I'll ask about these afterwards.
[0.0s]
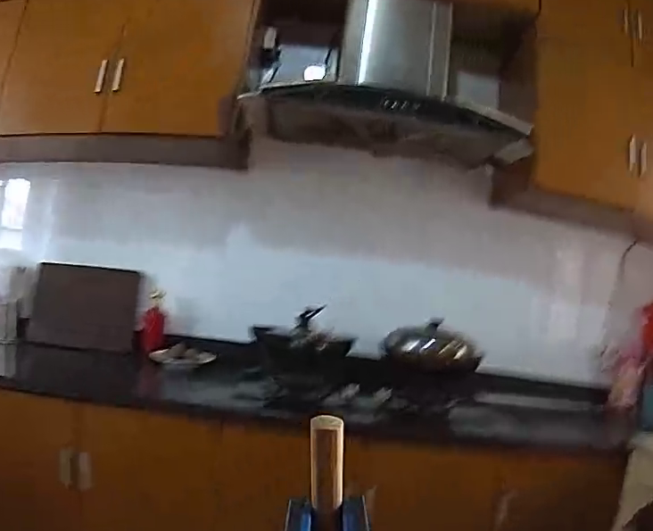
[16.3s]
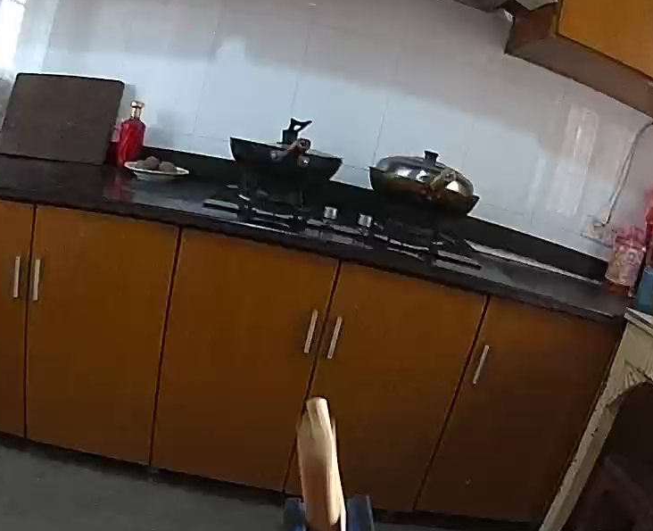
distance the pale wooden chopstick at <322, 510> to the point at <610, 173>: 2.05 m.
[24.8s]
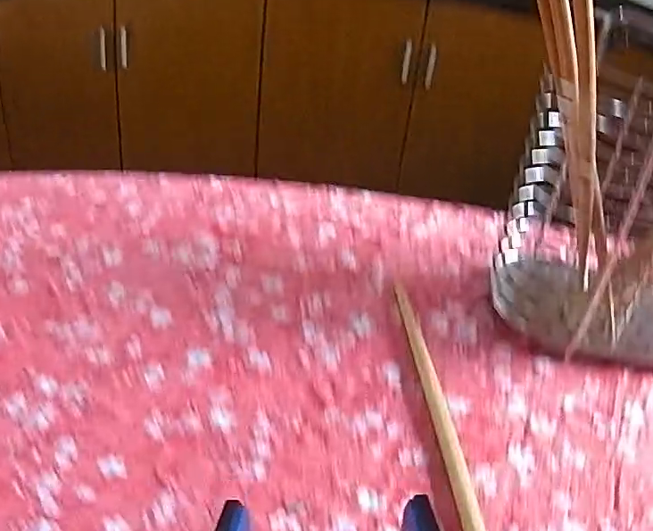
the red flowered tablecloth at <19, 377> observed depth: 0.21 m.
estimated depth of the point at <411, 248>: 0.33 m.
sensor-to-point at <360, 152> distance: 1.42 m.
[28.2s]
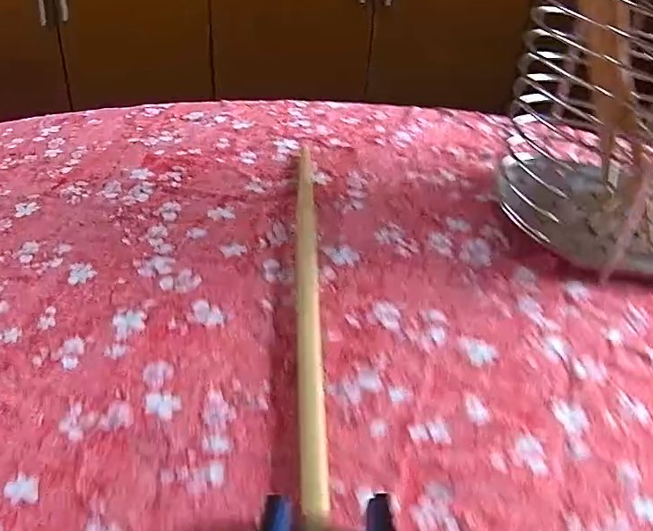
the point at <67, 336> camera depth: 0.16 m.
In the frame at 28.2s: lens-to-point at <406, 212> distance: 0.22 m.
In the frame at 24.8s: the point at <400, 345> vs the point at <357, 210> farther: The point at <357, 210>.
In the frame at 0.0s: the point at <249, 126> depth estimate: 1.78 m.
